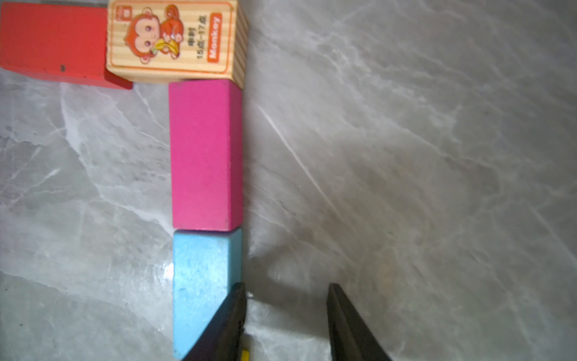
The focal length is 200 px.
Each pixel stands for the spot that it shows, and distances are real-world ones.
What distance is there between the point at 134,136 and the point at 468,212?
165 millimetres

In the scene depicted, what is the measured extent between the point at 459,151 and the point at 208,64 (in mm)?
112

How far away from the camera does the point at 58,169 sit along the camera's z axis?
116mm

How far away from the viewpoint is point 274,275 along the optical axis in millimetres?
102

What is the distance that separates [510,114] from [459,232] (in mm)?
50

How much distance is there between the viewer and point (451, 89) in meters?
0.086

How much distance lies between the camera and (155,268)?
11.1 centimetres

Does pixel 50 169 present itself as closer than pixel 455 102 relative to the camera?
No

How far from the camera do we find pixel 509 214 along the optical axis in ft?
0.282

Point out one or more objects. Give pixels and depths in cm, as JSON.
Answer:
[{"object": "blue block", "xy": [203, 275], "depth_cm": 9.1}]

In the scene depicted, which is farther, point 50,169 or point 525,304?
point 50,169

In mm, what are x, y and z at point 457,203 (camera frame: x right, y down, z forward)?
(75, 10, 89)

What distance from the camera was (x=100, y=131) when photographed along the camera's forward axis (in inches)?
4.36

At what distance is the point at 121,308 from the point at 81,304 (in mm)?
27

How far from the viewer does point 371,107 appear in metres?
0.091

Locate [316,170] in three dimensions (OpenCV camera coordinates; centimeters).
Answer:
(1.4, -0.4, 9.6)

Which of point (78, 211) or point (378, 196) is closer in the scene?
point (378, 196)

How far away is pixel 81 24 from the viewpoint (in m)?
0.092
